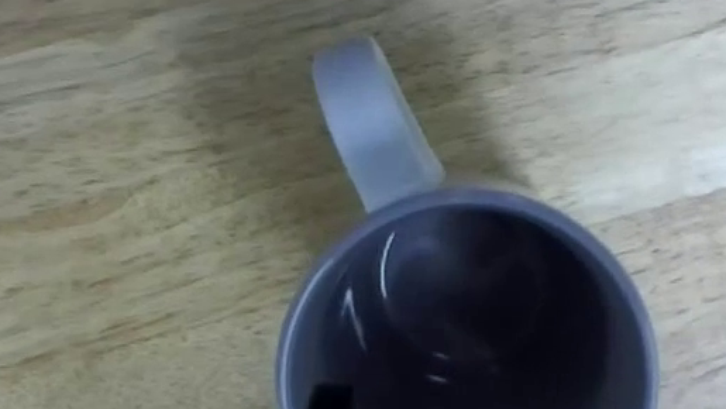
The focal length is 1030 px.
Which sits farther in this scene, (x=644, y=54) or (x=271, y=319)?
(x=271, y=319)

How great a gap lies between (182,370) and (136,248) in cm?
4.5

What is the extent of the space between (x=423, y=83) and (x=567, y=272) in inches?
3.09

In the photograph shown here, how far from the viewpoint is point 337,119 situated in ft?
0.79

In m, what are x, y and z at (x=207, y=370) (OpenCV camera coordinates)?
(-0.054, 0.058, 0.362)

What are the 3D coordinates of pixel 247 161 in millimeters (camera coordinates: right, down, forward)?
(-38, -14, 351)

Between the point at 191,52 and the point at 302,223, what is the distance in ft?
0.21

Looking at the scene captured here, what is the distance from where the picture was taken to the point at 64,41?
0.35 metres

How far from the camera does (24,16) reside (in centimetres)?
35.1

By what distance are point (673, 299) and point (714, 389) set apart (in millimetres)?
36

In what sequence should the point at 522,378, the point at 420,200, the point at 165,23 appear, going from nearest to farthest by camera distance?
the point at 420,200
the point at 522,378
the point at 165,23

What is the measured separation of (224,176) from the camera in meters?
0.35

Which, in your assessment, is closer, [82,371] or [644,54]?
[644,54]

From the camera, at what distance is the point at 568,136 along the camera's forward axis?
339mm

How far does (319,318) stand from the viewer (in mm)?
243

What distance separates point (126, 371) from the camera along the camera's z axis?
365mm

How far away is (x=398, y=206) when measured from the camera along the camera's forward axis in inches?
8.67

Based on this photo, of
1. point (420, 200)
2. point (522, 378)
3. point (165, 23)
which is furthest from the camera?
point (165, 23)

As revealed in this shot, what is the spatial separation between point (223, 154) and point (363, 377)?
9.5 centimetres

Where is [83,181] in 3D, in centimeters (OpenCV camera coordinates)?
(-9.3, -0.7, 35.7)

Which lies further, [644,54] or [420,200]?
[644,54]

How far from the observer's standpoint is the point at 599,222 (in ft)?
1.12

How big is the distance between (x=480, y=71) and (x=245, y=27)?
0.08m
